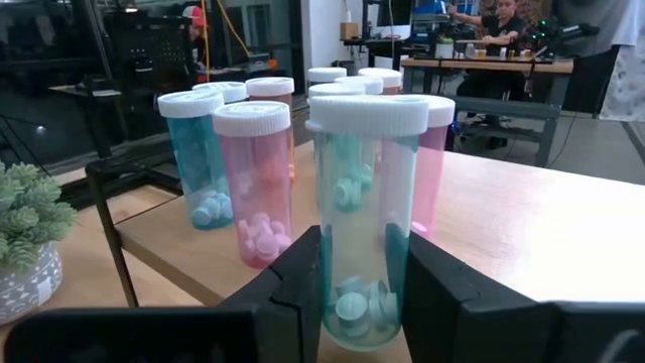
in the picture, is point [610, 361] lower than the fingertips Yes.
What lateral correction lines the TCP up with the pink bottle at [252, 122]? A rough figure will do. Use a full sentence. Measured sideways from the fingers, the position of the pink bottle at [252, 122] is 34 mm left.
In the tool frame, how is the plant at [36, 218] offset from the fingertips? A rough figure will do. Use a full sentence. The TCP reaches the plant at [36, 218] after a tool-frame translation of 255 mm left, 68 mm down and 146 mm forward.
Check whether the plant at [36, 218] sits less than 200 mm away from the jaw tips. no
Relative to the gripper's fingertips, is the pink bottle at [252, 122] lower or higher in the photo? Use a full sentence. The pink bottle at [252, 122] is higher in the photo.
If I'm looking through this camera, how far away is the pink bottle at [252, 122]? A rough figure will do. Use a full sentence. The pink bottle at [252, 122] sits 101 mm from the camera.
